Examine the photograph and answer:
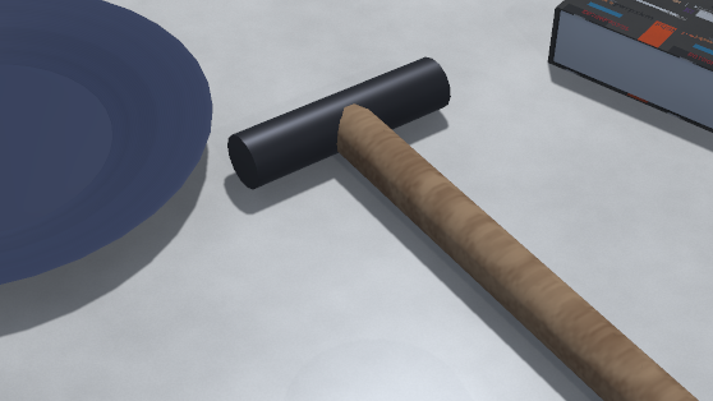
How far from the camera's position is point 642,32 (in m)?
0.633

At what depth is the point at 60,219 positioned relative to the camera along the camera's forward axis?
0.566 m

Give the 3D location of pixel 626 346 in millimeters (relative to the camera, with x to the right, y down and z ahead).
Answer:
(104, 56, 490)

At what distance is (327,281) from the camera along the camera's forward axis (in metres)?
0.550

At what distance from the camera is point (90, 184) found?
58.8cm

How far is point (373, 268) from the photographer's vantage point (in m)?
0.556

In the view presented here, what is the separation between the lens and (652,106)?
64.5 cm

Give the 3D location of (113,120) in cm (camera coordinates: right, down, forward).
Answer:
(-11.6, -3.8, 62.2)

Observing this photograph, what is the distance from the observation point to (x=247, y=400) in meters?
0.502

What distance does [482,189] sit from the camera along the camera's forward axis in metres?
0.596

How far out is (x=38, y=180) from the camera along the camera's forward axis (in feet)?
1.935

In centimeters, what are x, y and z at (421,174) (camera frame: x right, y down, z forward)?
(2.8, -1.2, 56.4)
